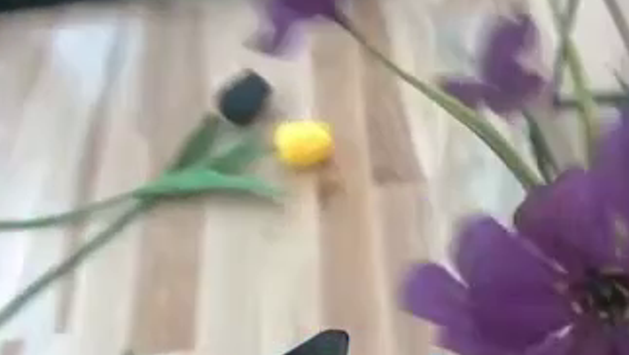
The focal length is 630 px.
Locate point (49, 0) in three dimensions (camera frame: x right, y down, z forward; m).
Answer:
(-0.260, -0.174, 0.710)

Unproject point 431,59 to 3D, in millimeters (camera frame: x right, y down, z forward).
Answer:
(105, -105, 567)

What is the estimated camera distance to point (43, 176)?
560mm

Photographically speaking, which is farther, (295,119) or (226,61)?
(226,61)

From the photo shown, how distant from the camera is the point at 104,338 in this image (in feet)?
1.481

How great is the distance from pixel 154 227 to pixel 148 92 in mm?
151

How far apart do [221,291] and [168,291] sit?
38mm

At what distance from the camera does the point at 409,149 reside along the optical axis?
1.660ft

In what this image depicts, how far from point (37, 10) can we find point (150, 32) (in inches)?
5.27

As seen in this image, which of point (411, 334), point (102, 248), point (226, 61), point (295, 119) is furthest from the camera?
point (226, 61)

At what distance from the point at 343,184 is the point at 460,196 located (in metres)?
0.091

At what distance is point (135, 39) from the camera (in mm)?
654

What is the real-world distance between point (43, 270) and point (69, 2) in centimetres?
32.5

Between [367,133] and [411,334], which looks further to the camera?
[367,133]

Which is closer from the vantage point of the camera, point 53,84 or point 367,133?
point 367,133

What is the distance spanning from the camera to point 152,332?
446 mm

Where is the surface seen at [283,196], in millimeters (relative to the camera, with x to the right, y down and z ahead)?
(-22, 15, 500)

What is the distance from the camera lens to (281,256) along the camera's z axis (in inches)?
18.29

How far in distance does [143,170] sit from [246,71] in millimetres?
130

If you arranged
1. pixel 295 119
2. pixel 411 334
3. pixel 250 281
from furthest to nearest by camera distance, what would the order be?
pixel 295 119 > pixel 250 281 > pixel 411 334

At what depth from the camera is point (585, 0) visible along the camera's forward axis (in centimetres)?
58.0

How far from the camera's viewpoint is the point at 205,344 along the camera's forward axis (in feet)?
1.418

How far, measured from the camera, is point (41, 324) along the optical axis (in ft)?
1.537
